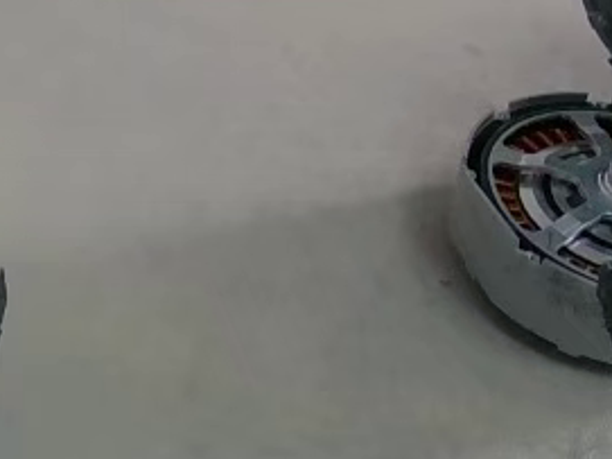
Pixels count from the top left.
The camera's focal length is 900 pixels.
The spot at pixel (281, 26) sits 353 mm from the camera.
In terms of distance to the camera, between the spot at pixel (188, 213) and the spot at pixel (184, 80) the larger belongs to the spot at pixel (184, 80).
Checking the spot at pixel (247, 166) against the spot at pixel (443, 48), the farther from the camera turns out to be the spot at pixel (443, 48).
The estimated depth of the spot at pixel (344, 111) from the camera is 310 mm.
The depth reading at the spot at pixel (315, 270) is 251 mm.
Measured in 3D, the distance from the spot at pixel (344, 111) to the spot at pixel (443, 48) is 63 mm.
